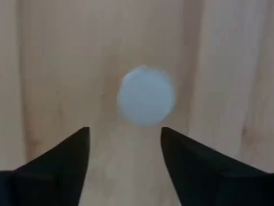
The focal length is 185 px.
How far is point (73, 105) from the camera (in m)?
0.157
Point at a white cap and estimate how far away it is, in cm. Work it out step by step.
Pixel: (146, 103)
Opposite edges: (119, 88), (175, 105)
Apparent size = √((175 - 119)² + (105 - 88)²) = 59 px
True size ≈ 3.2 cm
Distance = focal length × true size / apparent size = 185 × 3.2 / 59 = 10.0 cm
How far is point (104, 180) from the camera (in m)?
0.173
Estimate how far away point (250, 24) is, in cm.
14.2
